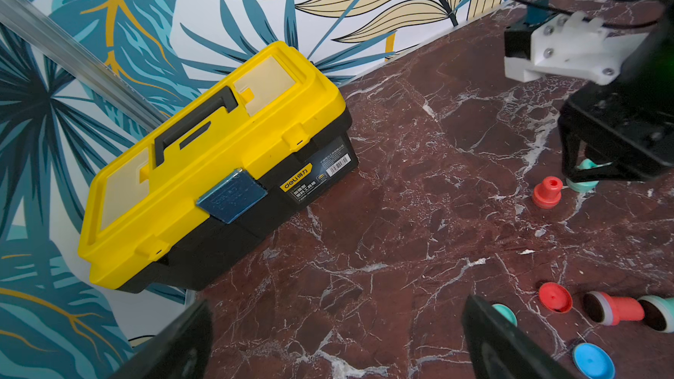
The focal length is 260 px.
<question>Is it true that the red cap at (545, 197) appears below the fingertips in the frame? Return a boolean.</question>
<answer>False</answer>
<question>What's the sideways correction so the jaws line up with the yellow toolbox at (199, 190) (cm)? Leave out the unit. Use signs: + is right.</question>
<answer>-16.1</answer>
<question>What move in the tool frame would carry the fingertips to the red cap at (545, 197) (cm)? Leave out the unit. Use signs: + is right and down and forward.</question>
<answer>(24.1, 8.1, 18.6)</answer>
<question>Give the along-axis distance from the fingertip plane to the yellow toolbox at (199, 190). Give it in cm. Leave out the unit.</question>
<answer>19.0</answer>
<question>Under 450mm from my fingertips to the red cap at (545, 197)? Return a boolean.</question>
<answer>True</answer>
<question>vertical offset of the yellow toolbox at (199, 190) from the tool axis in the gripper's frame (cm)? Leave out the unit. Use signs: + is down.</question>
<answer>7.5</answer>
